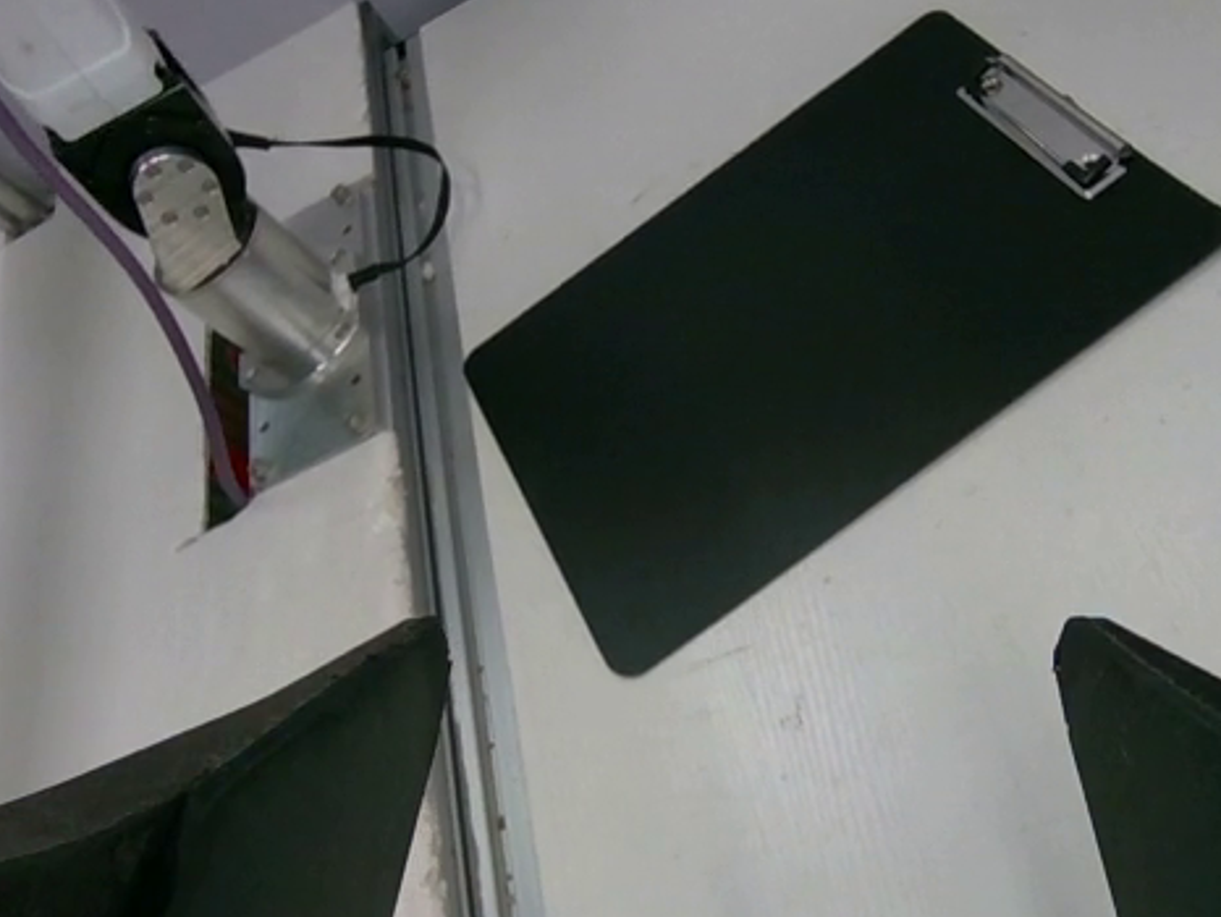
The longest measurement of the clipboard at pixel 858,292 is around 0.307 m.
